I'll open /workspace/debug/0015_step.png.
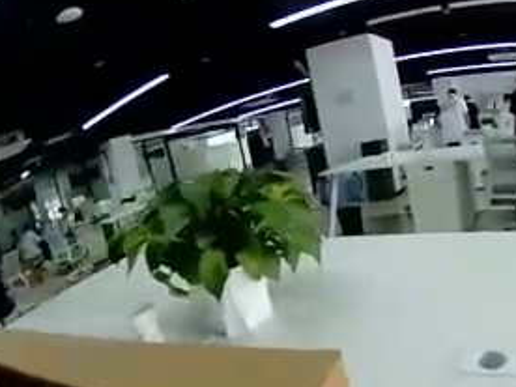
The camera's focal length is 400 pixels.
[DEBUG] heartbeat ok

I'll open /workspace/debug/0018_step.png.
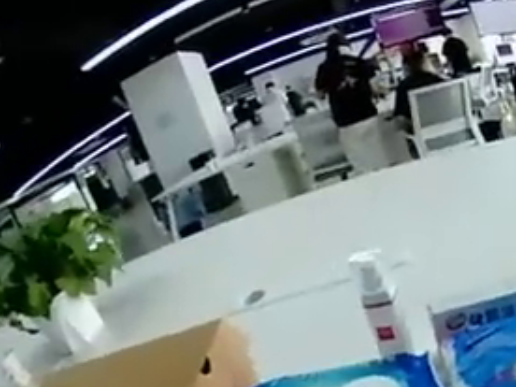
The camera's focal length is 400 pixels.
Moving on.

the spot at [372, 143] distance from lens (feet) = 9.2
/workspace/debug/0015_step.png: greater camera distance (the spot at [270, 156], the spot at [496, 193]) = spot at [270, 156]
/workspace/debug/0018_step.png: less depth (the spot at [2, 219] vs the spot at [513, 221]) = spot at [513, 221]
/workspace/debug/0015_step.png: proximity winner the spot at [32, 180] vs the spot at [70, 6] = spot at [70, 6]
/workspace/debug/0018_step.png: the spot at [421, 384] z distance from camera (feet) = 0.8
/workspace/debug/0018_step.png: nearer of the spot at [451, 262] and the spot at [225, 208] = spot at [451, 262]
